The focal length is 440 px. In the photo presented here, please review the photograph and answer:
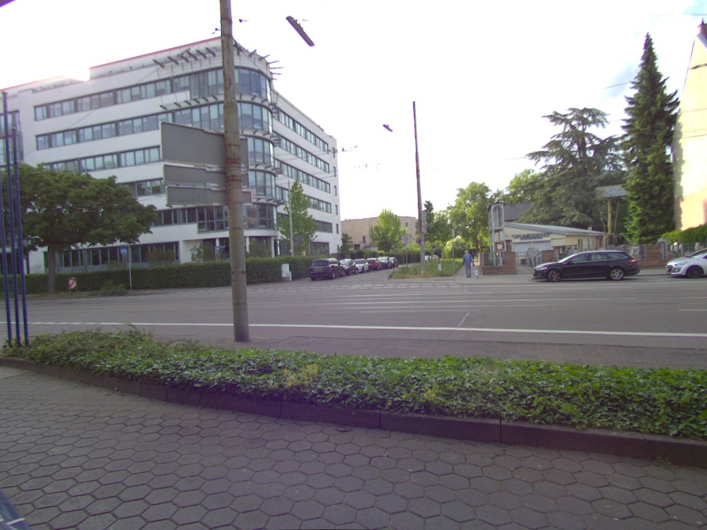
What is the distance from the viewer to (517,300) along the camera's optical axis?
1521 centimetres

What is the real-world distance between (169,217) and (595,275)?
39719mm

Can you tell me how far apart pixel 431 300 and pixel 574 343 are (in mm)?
8224

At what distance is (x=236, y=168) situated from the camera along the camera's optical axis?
9.10m

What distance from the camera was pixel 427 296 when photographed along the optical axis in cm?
1812

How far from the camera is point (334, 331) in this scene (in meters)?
11.0

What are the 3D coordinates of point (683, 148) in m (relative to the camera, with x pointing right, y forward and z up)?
(26.22, 36.65, 9.07)

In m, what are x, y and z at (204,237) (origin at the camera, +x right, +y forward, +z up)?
(-14.14, 41.07, 2.53)

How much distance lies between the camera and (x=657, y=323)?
9884mm

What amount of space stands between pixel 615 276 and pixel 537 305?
12371 millimetres

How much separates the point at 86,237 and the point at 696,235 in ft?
136

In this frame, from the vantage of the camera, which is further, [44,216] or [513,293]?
[44,216]

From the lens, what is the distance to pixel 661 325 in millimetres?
9706

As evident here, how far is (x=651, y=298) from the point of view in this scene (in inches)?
540

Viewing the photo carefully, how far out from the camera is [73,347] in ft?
21.9

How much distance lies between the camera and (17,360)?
23.4ft

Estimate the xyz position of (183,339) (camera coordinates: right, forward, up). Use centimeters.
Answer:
(-403, 1024, -173)

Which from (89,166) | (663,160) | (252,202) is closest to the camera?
(252,202)

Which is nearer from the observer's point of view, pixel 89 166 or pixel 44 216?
pixel 44 216

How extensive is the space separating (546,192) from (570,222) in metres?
8.33

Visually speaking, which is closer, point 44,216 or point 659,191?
point 44,216

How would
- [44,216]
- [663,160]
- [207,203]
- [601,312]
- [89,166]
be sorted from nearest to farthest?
[207,203] < [601,312] < [44,216] < [663,160] < [89,166]

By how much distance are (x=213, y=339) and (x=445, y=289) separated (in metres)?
14.2
